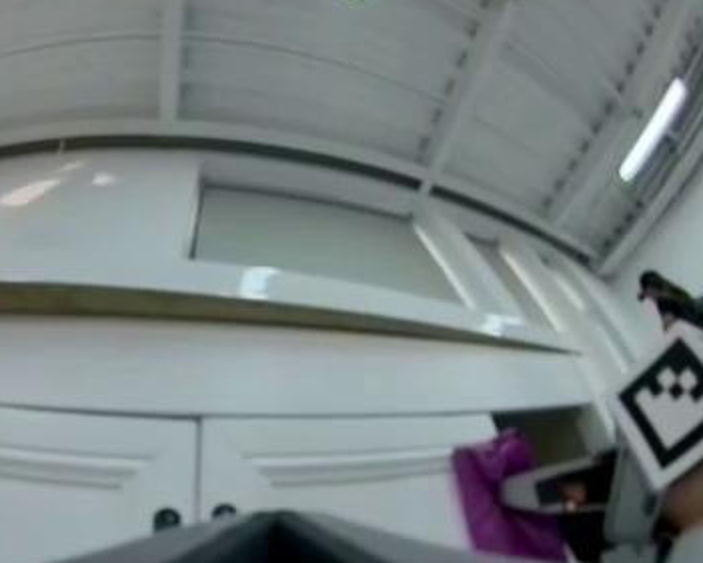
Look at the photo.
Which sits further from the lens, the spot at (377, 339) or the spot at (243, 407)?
The spot at (377, 339).

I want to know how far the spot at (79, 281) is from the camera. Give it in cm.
18.4 cm.

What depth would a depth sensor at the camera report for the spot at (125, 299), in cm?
20.5 cm.

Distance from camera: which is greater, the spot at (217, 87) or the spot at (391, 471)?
The spot at (217, 87).

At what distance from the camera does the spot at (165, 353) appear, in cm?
20.3 cm.

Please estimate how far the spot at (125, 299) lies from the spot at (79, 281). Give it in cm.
4.2 cm.

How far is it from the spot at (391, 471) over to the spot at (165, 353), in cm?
20.6 cm.

